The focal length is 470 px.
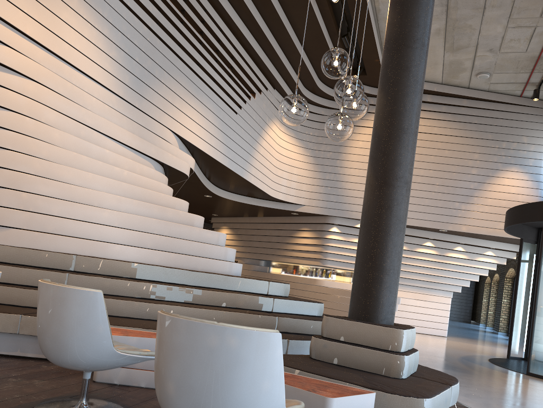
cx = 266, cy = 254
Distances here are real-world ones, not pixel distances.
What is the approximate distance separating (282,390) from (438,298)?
39.5ft

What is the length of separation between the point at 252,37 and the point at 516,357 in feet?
26.7

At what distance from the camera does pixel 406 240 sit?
40.2ft

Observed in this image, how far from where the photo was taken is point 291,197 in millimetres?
11724

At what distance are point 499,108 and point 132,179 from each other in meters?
9.66

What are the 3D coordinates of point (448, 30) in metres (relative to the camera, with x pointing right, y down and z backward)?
(3.52, -4.32, -9.03)

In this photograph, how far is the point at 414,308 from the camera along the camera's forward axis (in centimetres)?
1284

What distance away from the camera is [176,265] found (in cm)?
537

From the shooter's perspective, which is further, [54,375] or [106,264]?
[106,264]

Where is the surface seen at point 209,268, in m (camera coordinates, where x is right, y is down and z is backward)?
(-0.68, 0.16, -5.63)

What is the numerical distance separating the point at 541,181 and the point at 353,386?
10.6 meters

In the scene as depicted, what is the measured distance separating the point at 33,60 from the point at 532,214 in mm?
7438

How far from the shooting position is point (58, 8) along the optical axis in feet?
15.4

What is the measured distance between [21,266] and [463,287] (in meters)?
26.4

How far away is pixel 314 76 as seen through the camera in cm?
1073

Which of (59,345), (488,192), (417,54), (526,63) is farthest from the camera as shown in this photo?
(488,192)

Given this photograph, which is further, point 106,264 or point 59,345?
point 106,264

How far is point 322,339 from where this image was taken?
3.72 meters

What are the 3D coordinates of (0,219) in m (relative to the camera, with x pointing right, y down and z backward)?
(-2.50, -0.33, -4.40)

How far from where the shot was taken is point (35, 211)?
4.57 m

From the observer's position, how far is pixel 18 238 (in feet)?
14.7

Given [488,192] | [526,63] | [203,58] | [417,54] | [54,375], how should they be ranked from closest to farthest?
[54,375], [417,54], [203,58], [526,63], [488,192]

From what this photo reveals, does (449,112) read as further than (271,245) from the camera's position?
No
